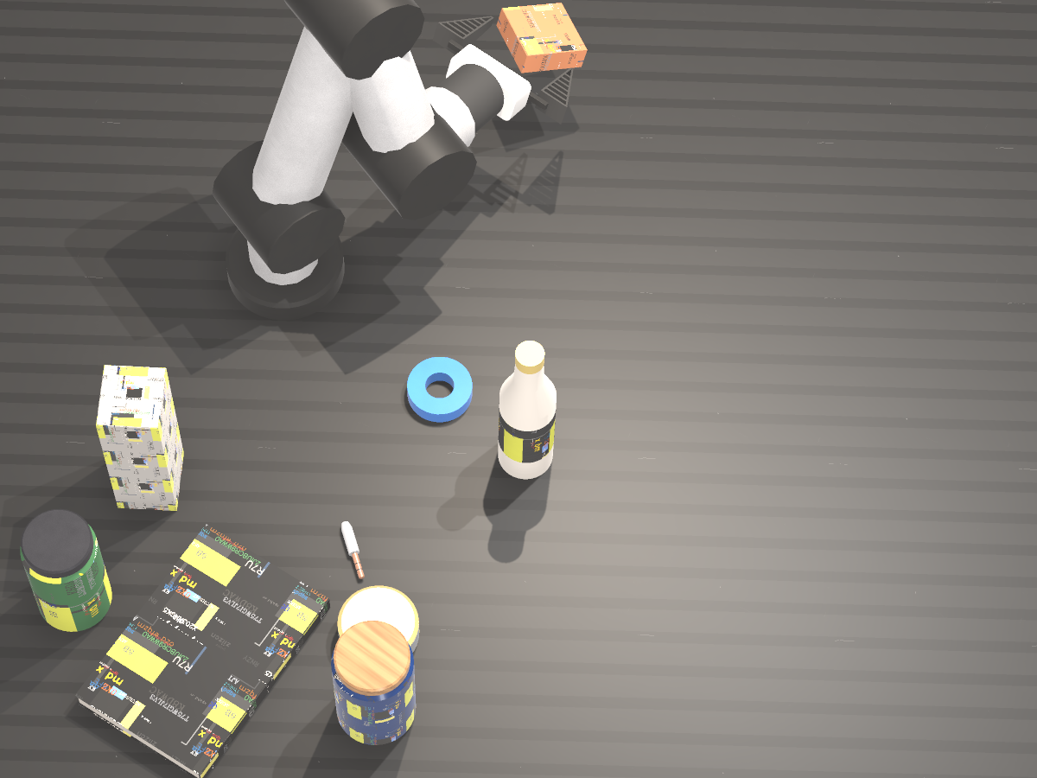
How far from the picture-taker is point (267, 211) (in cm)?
284.9

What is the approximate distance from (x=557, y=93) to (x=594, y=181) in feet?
0.612

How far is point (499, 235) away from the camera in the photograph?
3053mm

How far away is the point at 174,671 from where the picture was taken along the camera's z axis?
277.3cm

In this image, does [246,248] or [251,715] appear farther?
[246,248]

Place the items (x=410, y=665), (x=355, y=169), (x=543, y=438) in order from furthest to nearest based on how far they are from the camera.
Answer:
(x=355, y=169) → (x=543, y=438) → (x=410, y=665)

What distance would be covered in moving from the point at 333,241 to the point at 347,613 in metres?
0.415

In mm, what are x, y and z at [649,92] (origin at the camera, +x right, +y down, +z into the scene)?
(154, -349, 3148)

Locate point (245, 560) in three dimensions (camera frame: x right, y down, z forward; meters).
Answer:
(-0.288, 0.181, 2.833)

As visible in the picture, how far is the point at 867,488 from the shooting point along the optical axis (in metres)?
2.911

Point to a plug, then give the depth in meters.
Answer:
(352, 546), 2.856 meters

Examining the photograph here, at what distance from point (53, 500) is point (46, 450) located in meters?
0.060

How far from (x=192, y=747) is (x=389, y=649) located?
246 millimetres

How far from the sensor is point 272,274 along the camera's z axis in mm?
2960

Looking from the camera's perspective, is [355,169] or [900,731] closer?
[900,731]

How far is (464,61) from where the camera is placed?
290.7cm

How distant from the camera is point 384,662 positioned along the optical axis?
264.7cm

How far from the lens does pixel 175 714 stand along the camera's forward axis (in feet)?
9.025
